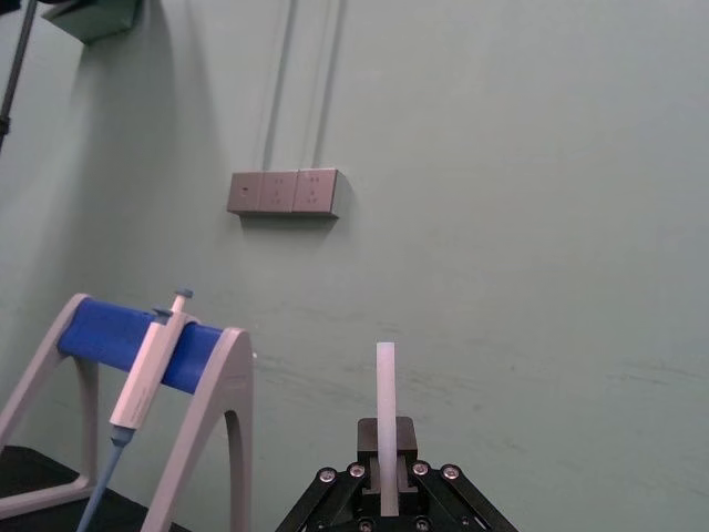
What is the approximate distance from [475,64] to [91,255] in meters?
1.09

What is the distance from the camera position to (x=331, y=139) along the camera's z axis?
0.88 metres

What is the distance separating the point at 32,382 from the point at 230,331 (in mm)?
291

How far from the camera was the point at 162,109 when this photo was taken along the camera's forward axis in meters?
1.16

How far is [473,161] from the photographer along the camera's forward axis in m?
0.74

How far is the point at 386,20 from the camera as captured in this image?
2.847 ft

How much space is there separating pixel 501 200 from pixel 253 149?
56.6cm

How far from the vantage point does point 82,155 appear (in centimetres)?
130.1

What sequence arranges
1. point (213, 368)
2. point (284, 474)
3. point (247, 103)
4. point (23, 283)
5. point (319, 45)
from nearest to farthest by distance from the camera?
point (213, 368), point (284, 474), point (319, 45), point (247, 103), point (23, 283)

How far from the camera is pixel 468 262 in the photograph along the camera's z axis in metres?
0.72

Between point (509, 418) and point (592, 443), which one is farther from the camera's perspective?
point (509, 418)

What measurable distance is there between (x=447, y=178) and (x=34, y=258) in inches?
51.13

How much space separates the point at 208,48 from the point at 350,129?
527 mm

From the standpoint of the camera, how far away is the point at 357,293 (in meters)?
0.81

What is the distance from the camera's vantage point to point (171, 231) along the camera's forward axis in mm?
1065

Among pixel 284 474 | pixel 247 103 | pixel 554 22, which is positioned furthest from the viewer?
pixel 247 103

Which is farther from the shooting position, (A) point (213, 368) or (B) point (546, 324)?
(B) point (546, 324)

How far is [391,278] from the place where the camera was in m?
0.78

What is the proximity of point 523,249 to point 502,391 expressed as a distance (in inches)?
8.77

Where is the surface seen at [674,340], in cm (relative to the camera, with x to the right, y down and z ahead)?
(42.3, 9.1, 57.9)

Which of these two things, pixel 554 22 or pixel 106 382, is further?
pixel 106 382

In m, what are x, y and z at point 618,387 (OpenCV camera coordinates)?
(0.360, 0.159, 0.600)

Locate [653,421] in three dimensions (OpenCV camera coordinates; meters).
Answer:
(0.392, 0.198, 0.575)
